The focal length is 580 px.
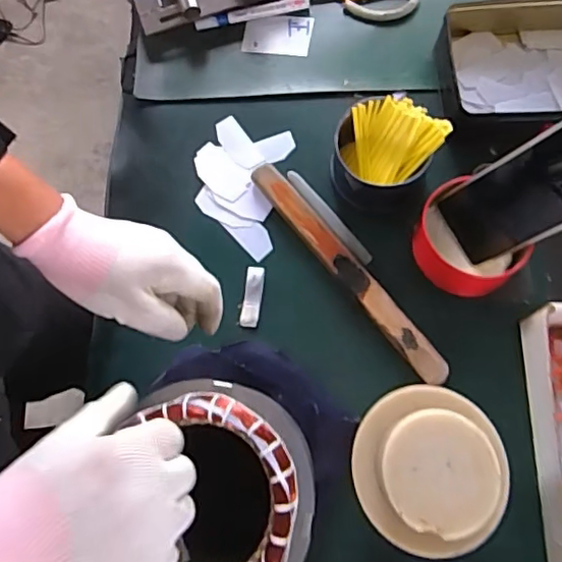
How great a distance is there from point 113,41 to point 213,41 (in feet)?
3.46

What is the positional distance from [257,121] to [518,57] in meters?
0.31

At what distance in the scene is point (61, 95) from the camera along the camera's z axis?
61.48 inches

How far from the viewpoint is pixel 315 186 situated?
0.62m

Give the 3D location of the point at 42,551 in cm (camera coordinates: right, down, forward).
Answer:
(-12.2, 13.5, 32.0)

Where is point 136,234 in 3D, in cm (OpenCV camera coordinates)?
(-11.0, -3.7, 43.8)

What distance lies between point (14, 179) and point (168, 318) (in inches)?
5.68

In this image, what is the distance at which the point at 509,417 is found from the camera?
0.55 metres

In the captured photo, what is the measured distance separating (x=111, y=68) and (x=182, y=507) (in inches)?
58.32

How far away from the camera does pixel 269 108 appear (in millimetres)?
654

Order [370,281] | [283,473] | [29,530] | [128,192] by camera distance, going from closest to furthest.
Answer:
1. [29,530]
2. [283,473]
3. [370,281]
4. [128,192]

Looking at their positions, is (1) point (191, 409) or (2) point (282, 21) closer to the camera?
(1) point (191, 409)

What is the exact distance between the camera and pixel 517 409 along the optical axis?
557mm

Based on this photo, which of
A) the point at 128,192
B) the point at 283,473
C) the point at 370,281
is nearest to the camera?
the point at 283,473

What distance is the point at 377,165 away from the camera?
1.945ft

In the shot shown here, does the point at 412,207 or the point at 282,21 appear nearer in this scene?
the point at 412,207

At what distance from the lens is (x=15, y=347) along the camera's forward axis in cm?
61.2

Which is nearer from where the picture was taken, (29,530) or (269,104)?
(29,530)

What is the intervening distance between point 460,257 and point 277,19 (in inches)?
14.49

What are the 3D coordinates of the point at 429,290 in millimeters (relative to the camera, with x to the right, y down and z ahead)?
(150, 6, 591)

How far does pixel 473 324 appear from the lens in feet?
1.91

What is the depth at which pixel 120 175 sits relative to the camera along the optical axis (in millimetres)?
647

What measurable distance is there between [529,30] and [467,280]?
33.2 cm
